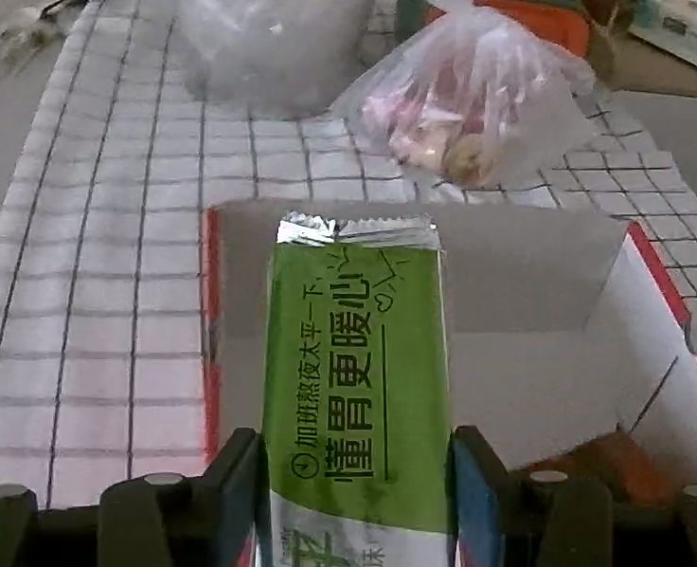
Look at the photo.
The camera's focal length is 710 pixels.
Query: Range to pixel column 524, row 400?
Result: The camera is 46.1 centimetres from pixel column 524, row 400.
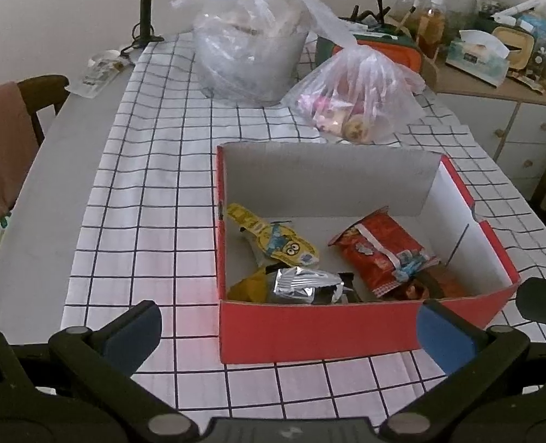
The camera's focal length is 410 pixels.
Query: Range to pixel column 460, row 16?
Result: The camera is 97.6 centimetres from pixel column 460, row 16.
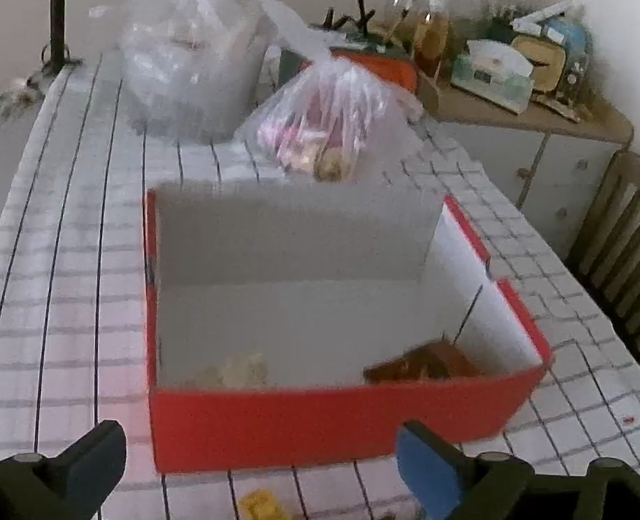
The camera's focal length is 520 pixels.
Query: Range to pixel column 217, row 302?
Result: The camera is 47.3 centimetres from pixel column 217, row 302.
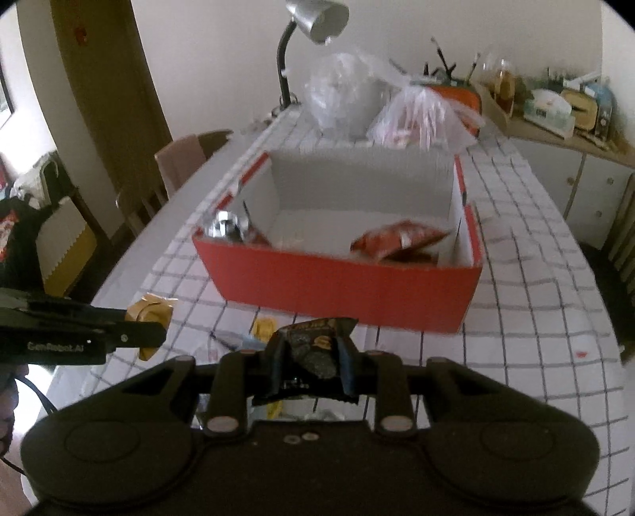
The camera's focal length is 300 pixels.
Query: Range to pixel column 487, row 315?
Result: The camera is 29.0 centimetres from pixel column 487, row 315.
